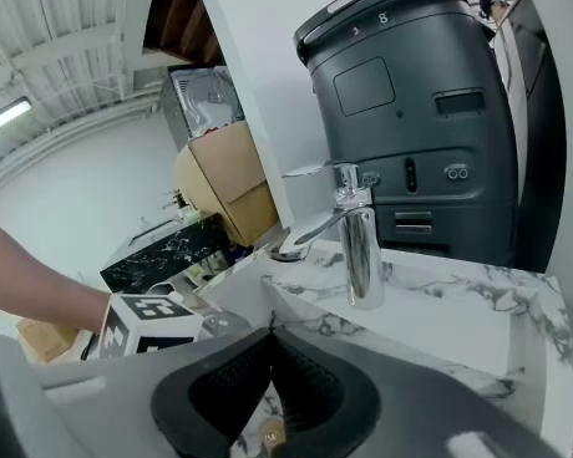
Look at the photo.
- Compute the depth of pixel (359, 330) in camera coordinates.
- 0.202 m
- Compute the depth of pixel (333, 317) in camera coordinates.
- 0.232 m
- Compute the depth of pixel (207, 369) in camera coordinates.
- 0.057 m
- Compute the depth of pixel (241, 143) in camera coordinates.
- 0.675 m
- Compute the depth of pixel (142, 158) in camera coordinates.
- 2.463 m
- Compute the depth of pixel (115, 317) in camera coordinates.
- 0.103 m
